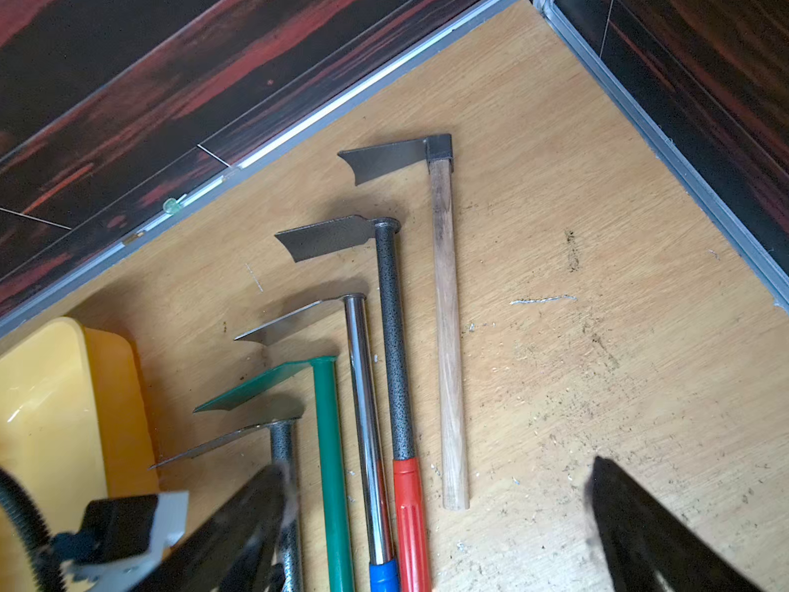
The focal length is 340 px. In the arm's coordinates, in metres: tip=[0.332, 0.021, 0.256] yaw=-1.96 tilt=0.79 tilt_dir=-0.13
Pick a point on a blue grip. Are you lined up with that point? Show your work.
Blue grip: at (385, 574)
Spot straight below the gripper: (495, 423)
Offset right in the image ≈ -0.102 m
Offset up in the image ≈ -0.121 m
Image right, in the arm's axes = (cos(yaw), sin(yaw)) = (cos(-1.96), sin(-1.96)) = (-0.379, -0.925)
Image up, in the arm's axes = (-sin(yaw), cos(yaw)) = (0.925, -0.379)
Move = offset right × image right + offset up × image up = -0.102 × (-0.379, -0.925) + (-0.121) × (0.925, -0.379) = (-0.073, 0.140) m
Target = tip + move = (0.332, 0.021) + (-0.073, 0.140) = (0.259, 0.161) m
Length of the move = √((-0.073)² + 0.140²) = 0.158 m
Lined up (within 0.02 m)? 0.158 ≥ 0.02, so no
